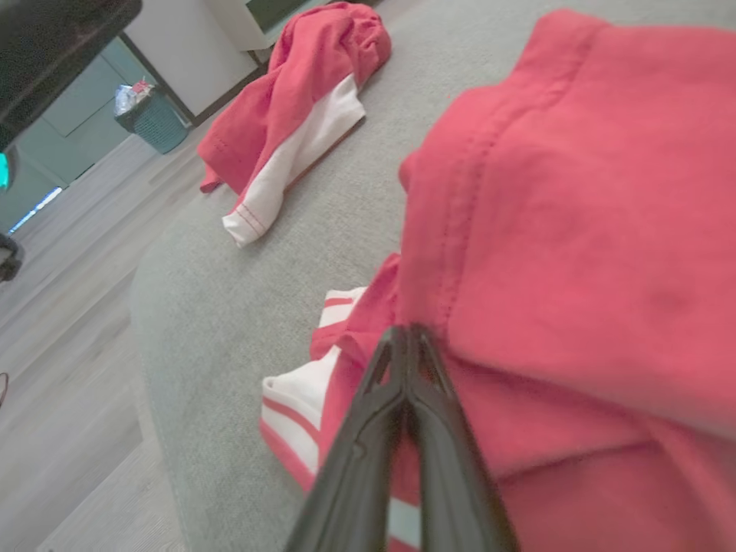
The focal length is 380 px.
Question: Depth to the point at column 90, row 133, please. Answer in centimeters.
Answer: 256.9 centimeters.

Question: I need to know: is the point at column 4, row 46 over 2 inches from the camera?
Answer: Yep.

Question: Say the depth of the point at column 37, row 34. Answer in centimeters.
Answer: 11.3 centimeters.

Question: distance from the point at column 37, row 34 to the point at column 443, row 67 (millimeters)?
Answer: 219 millimeters.

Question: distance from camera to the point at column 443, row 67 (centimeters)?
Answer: 26.1 centimeters.

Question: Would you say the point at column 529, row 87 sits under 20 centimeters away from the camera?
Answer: Yep.

